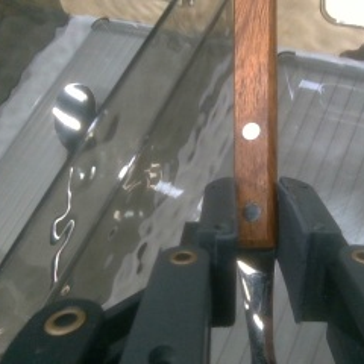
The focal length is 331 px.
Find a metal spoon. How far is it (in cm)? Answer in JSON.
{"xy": [73, 114], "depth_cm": 23.2}
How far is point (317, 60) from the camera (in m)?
0.221
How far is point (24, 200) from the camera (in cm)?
24.0
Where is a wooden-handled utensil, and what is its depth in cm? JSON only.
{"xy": [255, 99], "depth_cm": 9.1}
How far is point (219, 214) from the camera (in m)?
0.078
